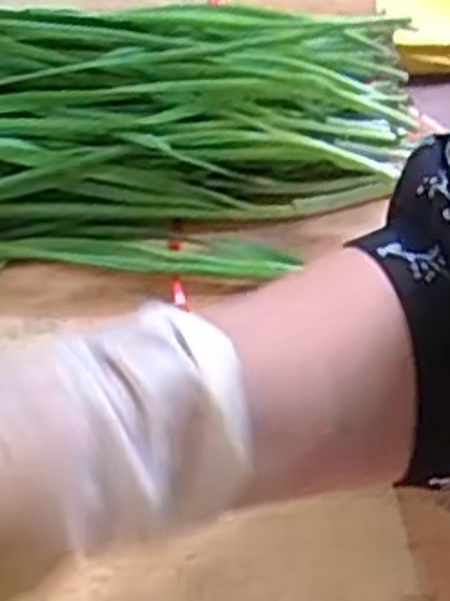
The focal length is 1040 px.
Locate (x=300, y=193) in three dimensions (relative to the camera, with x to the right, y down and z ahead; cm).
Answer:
(3.9, -5.5, 52.8)

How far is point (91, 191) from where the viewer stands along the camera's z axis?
51.0 cm

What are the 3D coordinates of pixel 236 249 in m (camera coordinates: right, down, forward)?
(0.006, -0.025, 0.512)

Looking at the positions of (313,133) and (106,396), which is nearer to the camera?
(106,396)

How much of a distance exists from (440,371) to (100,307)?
0.208 meters

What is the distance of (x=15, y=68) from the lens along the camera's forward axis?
0.525 m

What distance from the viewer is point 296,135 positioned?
1.694 ft

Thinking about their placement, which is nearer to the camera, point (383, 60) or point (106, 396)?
point (106, 396)

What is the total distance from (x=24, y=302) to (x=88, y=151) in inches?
3.09

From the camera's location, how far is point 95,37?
527 millimetres

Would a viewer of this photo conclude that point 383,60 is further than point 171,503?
Yes

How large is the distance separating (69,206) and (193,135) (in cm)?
7.0

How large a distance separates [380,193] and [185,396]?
11.14 inches

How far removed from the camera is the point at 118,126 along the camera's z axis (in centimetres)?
50.7

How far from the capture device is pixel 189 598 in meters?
0.407

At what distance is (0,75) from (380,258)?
26.2 cm

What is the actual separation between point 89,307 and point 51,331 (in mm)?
21

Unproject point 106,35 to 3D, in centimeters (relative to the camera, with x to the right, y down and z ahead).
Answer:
(-6.1, -13.6, 52.8)

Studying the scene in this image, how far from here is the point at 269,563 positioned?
1.356ft

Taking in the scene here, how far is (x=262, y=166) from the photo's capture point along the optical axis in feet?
1.707

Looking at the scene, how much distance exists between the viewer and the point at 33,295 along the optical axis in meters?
0.504
